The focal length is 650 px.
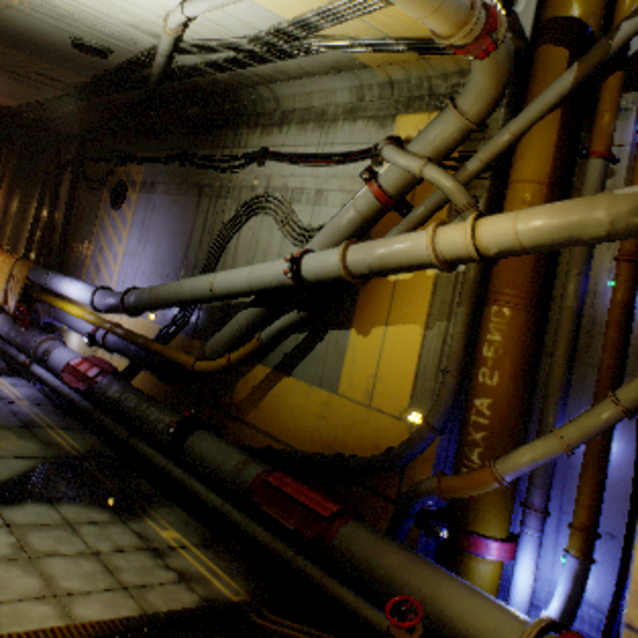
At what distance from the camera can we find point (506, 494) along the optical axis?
27.7 feet

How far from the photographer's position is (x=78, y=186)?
738 inches

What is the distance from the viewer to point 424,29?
8448 mm

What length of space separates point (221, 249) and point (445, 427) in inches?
233

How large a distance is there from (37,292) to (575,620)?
14.0m

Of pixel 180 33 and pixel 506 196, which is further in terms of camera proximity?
pixel 180 33

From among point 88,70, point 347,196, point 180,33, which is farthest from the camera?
point 88,70

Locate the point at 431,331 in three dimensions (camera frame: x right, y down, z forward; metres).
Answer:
(1.49, 0.08, 9.39)

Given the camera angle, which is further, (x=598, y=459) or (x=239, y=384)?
(x=239, y=384)

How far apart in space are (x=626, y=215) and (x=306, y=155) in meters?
6.20

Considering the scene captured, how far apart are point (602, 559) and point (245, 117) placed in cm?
962

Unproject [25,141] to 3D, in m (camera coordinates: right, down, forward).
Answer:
(-9.90, -5.99, 20.28)

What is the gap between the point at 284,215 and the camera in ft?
38.4

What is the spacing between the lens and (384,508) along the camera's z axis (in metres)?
9.62

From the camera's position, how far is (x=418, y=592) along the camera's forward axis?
25.1ft

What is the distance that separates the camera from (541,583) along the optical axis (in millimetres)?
8546

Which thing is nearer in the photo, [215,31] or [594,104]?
[594,104]

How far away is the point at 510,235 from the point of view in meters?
7.35

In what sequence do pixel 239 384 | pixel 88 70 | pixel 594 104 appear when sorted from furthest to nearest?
pixel 88 70 → pixel 239 384 → pixel 594 104

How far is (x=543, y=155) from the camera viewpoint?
27.1 feet

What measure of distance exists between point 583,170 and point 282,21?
4.58 metres

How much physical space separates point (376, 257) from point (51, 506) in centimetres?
523

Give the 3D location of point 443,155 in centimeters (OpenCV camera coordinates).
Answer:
(167, -229, 893)
